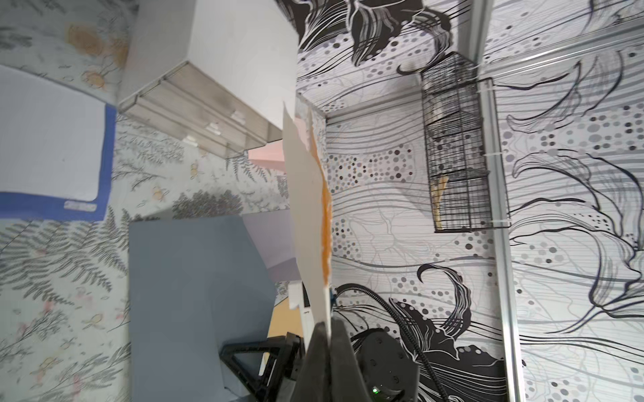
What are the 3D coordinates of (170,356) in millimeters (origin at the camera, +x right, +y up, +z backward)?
(-186, -174, -271)

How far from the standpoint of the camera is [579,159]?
19.73 inches

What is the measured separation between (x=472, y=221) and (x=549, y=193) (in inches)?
6.78

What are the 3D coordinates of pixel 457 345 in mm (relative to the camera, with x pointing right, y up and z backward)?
(346, -356, -598)

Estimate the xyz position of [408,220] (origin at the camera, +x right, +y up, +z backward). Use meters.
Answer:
(0.245, -0.051, -0.672)

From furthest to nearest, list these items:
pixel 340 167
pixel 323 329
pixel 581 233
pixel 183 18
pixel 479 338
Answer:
pixel 340 167
pixel 479 338
pixel 581 233
pixel 183 18
pixel 323 329

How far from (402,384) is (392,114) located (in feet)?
2.138

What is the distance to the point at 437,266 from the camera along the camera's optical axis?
0.629 meters

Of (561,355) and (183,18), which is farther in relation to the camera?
(561,355)

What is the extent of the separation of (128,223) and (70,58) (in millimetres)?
171

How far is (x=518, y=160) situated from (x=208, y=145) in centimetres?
67.9

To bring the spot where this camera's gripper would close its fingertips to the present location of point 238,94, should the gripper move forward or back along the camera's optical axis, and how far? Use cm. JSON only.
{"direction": "forward", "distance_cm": 15.1}

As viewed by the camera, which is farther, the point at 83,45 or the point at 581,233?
the point at 581,233

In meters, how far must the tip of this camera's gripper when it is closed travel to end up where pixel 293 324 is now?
0.487

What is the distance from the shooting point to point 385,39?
486 mm

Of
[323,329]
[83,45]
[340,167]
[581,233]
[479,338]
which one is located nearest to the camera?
[323,329]

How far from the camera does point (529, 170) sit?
540 millimetres

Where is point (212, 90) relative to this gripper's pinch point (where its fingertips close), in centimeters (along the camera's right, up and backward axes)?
(-11.8, 15.9, -13.9)

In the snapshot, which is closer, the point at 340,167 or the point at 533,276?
the point at 533,276

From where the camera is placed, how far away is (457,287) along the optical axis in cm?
60.3

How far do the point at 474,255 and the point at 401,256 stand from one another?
0.602 ft

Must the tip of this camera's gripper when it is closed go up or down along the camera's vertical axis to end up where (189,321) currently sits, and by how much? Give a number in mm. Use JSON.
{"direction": "down", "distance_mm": 91}

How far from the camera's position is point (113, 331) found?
9.90 inches

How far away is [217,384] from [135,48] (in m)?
0.396

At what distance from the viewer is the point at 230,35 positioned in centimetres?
24.2

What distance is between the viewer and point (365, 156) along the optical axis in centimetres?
74.2

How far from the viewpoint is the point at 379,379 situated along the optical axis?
0.233m
